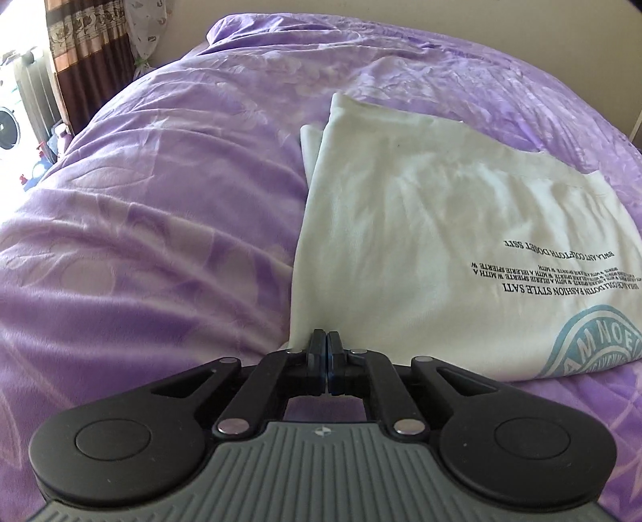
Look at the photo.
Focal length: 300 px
How far does the point at x=244, y=203 lie from the point of view of this shot? Tell me briefly.

18.9 cm, roughly.

Between the white shirt located at x=421, y=240 and the point at x=250, y=68, which is nearer the lens? Answer in a sentence.

Pretty sure it's the white shirt located at x=421, y=240.

Could you estimate how far the point at x=242, y=41 is from the camera? Tell me briefly.

Somewhere near 46.5 cm.

Would you say the point at x=522, y=316 sits under 30 cm away from the camera?

yes

Quick one: depth of the point at x=167, y=129? Answer in a sentence.

That's 22.1 cm.

How distant is the point at x=165, y=162 from the white shirt located at x=421, y=240? Tell me briefly.

Approximately 19.3 cm.

Depth estimate for the point at x=165, y=162, please. Answer in a sentence.

I'd say 19.0 cm.

